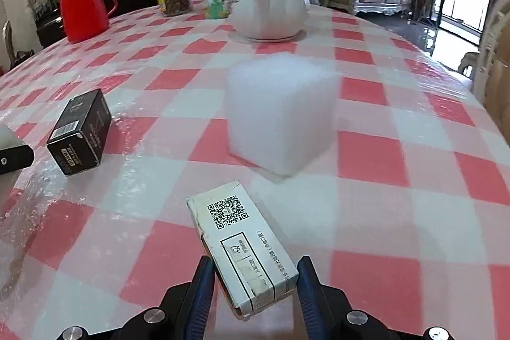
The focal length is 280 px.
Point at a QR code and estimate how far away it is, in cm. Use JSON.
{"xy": [226, 211], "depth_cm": 13.9}
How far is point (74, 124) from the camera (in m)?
0.192
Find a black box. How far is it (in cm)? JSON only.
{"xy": [77, 139], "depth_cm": 18.8}
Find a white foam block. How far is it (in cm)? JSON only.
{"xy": [281, 99], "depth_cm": 14.1}
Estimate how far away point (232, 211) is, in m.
0.139
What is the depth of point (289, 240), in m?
0.158
